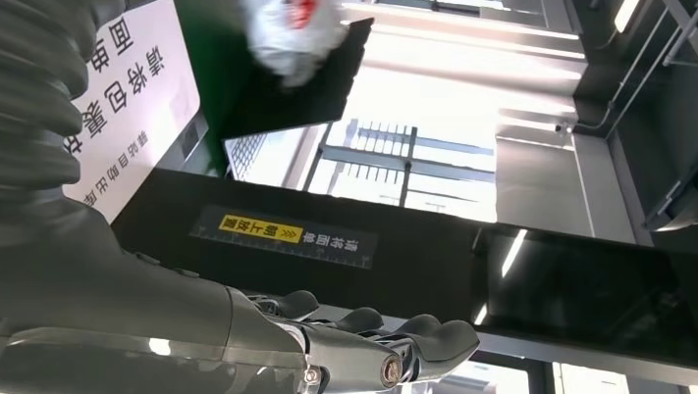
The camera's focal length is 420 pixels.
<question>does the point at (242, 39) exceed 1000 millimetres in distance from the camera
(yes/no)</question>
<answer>No.</answer>
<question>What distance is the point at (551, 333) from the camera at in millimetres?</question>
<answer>Approx. 402 millimetres.</answer>
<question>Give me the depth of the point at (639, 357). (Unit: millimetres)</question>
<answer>Approx. 387 millimetres.</answer>
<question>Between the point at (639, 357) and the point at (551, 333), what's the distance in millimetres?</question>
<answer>Approx. 84 millimetres.</answer>
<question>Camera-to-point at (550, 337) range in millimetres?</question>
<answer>Approx. 400 millimetres.</answer>
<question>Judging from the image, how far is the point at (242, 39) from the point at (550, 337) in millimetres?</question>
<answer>Approx. 700 millimetres.</answer>
